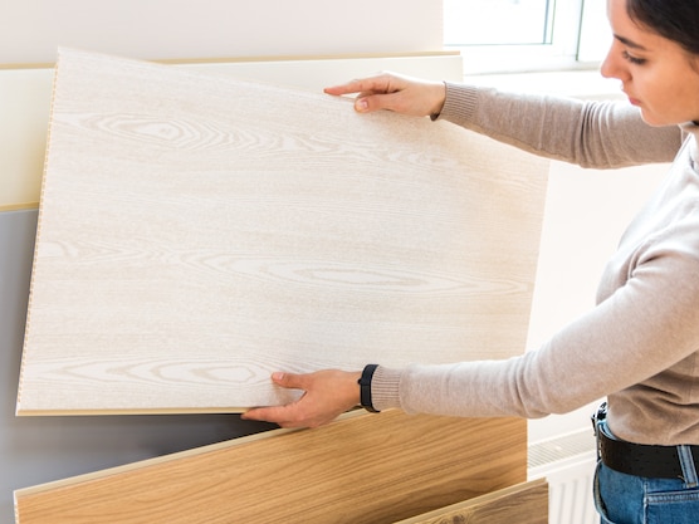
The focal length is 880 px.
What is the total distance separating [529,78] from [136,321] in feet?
4.77

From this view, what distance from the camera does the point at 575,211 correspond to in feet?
7.12

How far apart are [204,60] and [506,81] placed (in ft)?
3.50

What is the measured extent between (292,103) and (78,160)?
1.11 ft

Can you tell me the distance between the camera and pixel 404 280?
148 centimetres

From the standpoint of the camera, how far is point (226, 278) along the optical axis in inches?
51.0

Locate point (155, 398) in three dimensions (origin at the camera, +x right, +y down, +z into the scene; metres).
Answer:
(-0.28, 0.20, 1.27)

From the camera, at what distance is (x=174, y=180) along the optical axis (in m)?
1.24

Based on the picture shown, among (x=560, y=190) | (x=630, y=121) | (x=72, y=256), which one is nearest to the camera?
(x=72, y=256)

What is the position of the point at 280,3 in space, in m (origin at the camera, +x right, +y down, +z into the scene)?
(-0.12, -0.46, 1.55)

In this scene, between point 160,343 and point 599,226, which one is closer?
point 160,343

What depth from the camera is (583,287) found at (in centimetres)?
224

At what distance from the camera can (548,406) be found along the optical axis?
1207 millimetres

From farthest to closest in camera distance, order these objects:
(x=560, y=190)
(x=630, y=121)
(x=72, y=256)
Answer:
1. (x=560, y=190)
2. (x=630, y=121)
3. (x=72, y=256)

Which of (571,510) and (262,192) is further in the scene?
(571,510)

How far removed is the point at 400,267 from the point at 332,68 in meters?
0.37

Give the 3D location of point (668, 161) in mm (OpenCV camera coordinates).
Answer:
(539, -170, 1487)

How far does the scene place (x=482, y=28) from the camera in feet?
8.10

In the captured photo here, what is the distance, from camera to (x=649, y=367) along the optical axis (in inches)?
44.5

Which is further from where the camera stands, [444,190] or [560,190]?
[560,190]

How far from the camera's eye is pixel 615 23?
3.59 feet

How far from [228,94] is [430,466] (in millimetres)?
738

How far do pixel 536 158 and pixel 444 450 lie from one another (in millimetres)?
557
